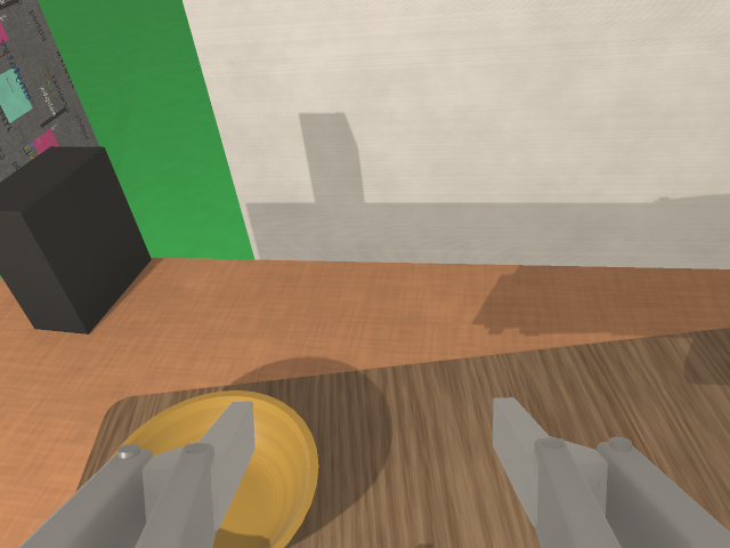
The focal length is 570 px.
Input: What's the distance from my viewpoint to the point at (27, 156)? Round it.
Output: Roughly 1.52 metres.
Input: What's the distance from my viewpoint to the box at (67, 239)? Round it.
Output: Roughly 0.30 metres.
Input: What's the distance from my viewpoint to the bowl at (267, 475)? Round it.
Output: Roughly 0.23 metres.
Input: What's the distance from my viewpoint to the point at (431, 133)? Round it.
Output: Roughly 0.65 metres.
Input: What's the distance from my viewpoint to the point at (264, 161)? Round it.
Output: Roughly 0.72 metres.
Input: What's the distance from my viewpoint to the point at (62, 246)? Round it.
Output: Roughly 0.30 metres.
